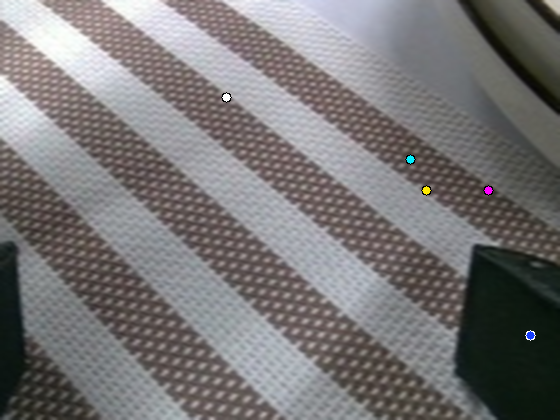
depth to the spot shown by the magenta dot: 128 mm
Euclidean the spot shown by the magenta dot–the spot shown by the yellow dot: 13 mm
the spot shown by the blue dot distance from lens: 75 mm
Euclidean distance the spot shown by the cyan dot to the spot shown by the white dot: 43 mm
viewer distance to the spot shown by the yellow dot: 125 mm
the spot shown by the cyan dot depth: 129 mm
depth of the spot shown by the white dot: 132 mm
